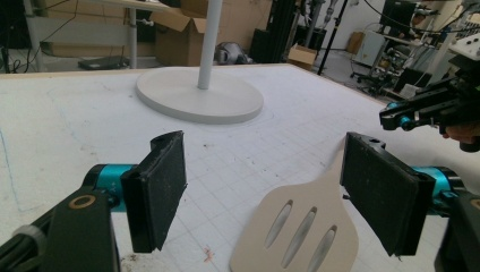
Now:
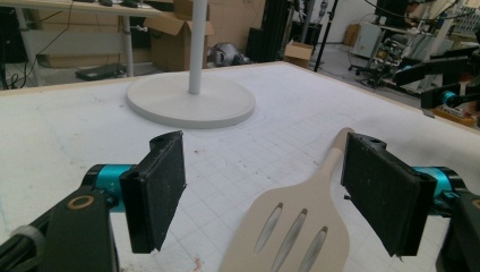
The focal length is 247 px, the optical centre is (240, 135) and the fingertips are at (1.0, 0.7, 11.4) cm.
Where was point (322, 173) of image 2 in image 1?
[330, 174]
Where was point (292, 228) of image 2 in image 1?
[302, 225]
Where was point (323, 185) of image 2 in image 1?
[331, 185]
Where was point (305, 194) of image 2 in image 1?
[313, 193]
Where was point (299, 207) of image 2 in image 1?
[308, 205]
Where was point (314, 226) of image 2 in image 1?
[323, 223]
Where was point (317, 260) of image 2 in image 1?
[326, 257]
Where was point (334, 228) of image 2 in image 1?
[343, 227]
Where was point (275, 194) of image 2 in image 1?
[284, 191]
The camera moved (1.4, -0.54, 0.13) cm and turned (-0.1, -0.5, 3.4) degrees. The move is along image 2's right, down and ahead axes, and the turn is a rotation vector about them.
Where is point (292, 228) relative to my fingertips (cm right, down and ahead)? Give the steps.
Match in image 1: (302, 225)
Lens distortion: small
Without the rotation = (302, 225) rotated by (0.1, 0.5, -3.4) degrees = (309, 221)
Disparity in x = 309 - 292 = 17 px
Pixels from centre = 309 - 240 = 69 px
Depth = (focal length * move right - pixels from centre * move ahead) / disparity = (247 * 1.4 - 69 * 0.13) / 17 = (345.8 - 8.97) / 17 = 336.83 / 17 = 19.8 cm
Right of the camera = (x - centre x) * depth / focal length = (292 - 240) * 19.8 / 247 = 4.2 cm
Down from the camera = (y - centre y) * depth / focal length = (228 - 135) * 19.8 / 247 = 7.5 cm
From the fingertips = (right, down, depth) - fingertips = (4.2, 7.5, 19.8) - (1.0, 0.7, 11.4) = (3.2, 6.8, 8.4) cm
Between the fingers? no
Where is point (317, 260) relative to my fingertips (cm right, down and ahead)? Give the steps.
Match in image 1: (326, 257)
Lens distortion: small
Without the rotation = (326, 257) rotated by (0.1, 0.5, -3.4) degrees = (335, 251)
Disparity in x = 335 - 317 = 18 px
Pixels from centre = 335 - 240 = 95 px
Depth = (focal length * move right - pixels from centre * move ahead) / disparity = (247 * 1.4 - 95 * 0.13) / 18 = (345.8 - 12.35) / 18 = 333.45 / 18 = 18.5 cm
Right of the camera = (x - centre x) * depth / focal length = (317 - 240) * 18.5 / 247 = 5.8 cm
Down from the camera = (y - centre y) * depth / focal length = (260 - 135) * 18.5 / 247 = 9.4 cm
From the fingertips = (right, down, depth) - fingertips = (5.8, 9.4, 18.5) - (1.0, 0.7, 11.4) = (4.8, 8.7, 7.1) cm
Between the fingers? no
